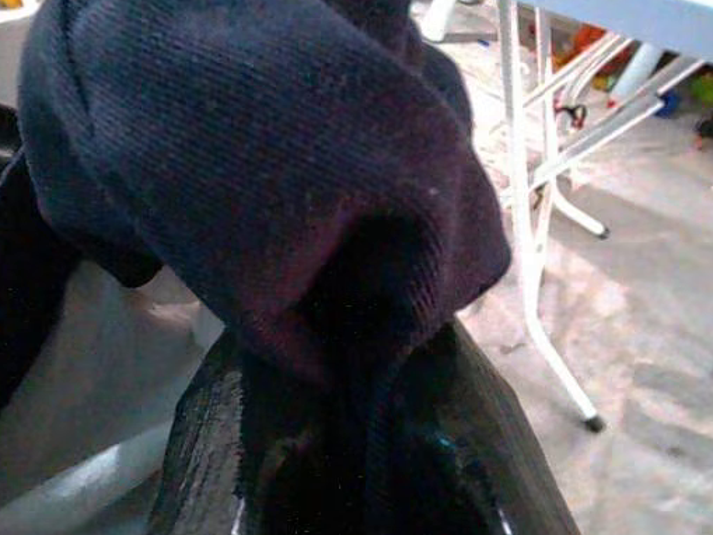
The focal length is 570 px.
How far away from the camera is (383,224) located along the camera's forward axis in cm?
6.1

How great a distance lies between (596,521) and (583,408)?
0.18 m

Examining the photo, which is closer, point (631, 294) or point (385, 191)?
point (385, 191)

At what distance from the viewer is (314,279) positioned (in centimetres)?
6.4

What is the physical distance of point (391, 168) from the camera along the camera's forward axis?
0.196ft

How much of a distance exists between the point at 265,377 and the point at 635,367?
1.23 metres

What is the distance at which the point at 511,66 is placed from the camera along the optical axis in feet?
2.48

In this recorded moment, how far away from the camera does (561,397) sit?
1.06m

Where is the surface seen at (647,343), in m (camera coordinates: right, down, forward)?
(0.587, 0.154, 1.190)

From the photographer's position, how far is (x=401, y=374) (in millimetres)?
64

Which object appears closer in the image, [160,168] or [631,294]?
[160,168]

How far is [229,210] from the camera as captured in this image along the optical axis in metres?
0.06

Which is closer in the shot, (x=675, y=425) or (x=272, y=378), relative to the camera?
(x=272, y=378)

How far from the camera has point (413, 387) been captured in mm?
62

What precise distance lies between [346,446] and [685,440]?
3.898ft

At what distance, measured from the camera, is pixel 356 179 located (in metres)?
0.06

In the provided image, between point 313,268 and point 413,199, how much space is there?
0.042 feet

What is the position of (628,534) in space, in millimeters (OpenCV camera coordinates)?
(422, 416, 923)

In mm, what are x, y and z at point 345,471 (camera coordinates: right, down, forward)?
(-1, 22, 63)

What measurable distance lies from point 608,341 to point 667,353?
12.1 cm

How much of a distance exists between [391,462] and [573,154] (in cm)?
86.1
